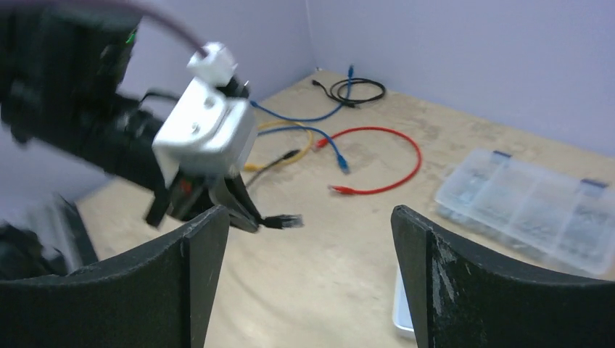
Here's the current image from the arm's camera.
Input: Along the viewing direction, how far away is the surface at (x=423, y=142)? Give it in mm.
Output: 607 mm
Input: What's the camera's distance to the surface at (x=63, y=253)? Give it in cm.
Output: 53.0 cm
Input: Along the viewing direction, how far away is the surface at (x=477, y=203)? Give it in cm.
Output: 43.2 cm
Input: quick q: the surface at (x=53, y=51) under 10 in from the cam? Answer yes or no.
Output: Yes
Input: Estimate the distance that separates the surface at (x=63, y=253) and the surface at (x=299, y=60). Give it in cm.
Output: 71.6 cm
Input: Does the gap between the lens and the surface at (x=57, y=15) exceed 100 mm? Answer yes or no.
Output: Yes
